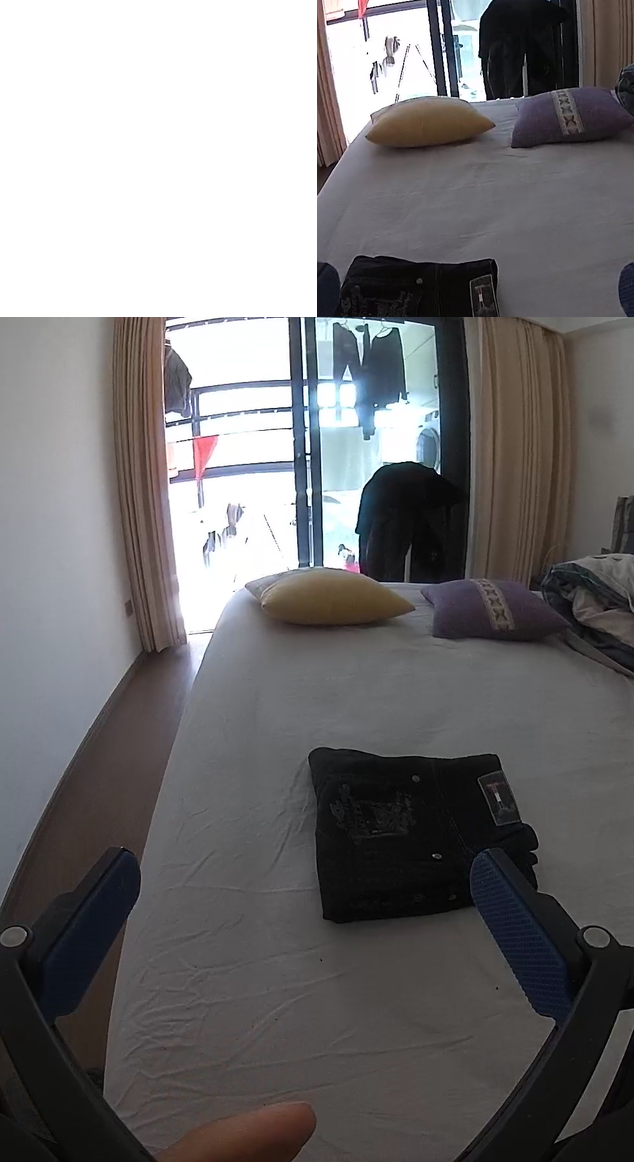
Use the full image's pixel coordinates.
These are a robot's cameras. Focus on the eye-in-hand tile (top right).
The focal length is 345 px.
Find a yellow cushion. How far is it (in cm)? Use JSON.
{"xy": [431, 121], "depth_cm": 111.6}
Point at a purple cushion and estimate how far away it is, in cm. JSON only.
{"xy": [569, 116], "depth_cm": 109.9}
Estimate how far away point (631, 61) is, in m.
2.348
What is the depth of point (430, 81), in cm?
361.7
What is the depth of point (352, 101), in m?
3.478
